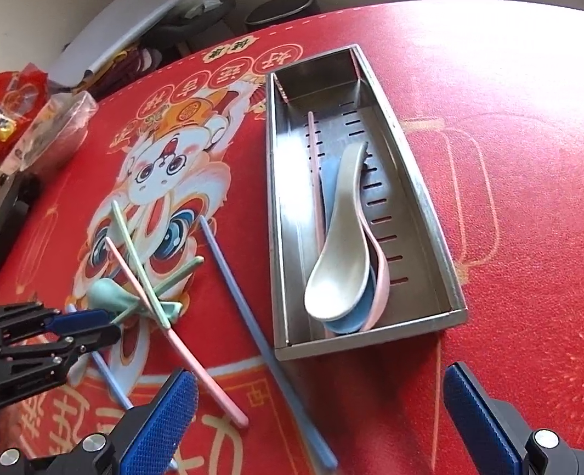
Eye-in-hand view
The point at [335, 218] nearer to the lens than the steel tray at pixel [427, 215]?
no
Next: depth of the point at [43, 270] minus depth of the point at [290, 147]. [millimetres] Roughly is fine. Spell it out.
ninety-seven millimetres
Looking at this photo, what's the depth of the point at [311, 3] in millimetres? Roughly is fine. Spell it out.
eight hundred ninety-four millimetres
